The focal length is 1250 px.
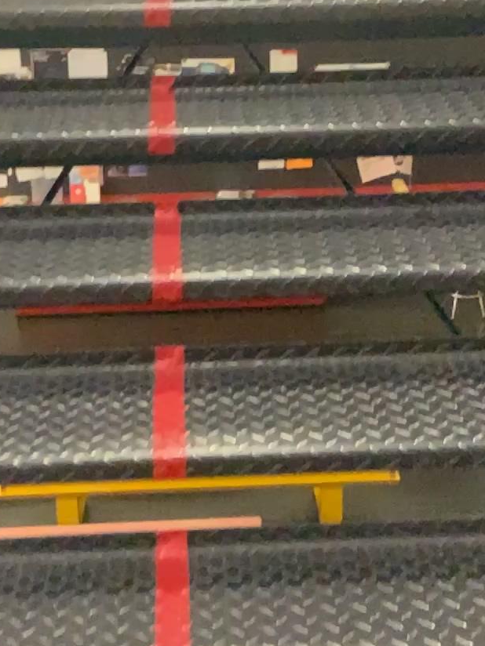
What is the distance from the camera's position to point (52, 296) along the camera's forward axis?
7.09 ft

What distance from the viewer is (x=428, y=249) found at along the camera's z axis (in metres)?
2.14

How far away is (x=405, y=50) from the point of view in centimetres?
253

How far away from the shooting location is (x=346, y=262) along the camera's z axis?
2.15 meters

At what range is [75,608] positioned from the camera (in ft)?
5.80

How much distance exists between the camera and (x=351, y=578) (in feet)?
6.01

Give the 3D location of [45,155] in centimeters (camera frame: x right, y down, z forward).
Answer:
(-36, -31, 229)

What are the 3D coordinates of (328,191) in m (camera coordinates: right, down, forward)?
(0.16, -0.24, 2.30)

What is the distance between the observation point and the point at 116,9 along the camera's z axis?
8.43ft

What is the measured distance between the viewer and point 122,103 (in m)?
2.39

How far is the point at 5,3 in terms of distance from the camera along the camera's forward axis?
2.58 m

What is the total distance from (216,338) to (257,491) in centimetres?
35

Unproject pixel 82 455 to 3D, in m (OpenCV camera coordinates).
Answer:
(-0.24, 0.20, 1.85)
